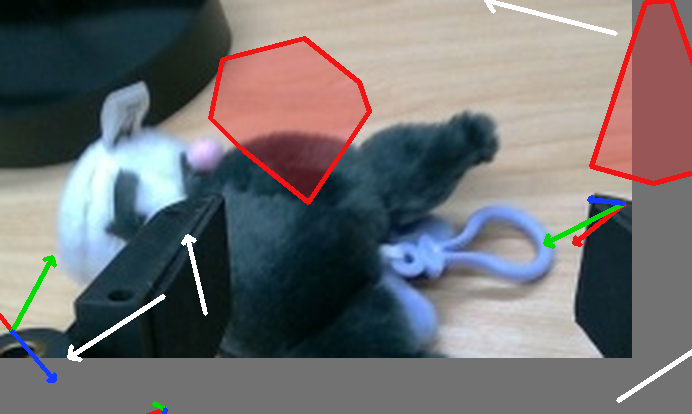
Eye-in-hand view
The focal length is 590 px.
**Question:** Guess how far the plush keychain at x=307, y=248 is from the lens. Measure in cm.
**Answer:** approximately 14.4 cm

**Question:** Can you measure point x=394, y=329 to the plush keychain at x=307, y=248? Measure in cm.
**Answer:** approximately 2.9 cm

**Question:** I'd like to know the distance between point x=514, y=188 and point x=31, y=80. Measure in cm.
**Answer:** approximately 27.8 cm

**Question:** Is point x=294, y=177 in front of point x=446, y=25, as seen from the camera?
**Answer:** yes

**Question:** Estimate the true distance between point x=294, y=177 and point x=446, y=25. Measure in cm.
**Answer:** approximately 16.7 cm

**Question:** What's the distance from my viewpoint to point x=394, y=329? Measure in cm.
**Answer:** approximately 14.3 cm

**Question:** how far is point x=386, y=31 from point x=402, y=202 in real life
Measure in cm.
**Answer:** approximately 15.1 cm

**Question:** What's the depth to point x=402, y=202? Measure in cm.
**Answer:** approximately 16.9 cm

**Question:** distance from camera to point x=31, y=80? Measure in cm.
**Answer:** approximately 34.7 cm

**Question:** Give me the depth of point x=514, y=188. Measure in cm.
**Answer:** approximately 20.0 cm

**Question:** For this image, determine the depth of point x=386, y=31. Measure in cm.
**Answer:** approximately 29.7 cm

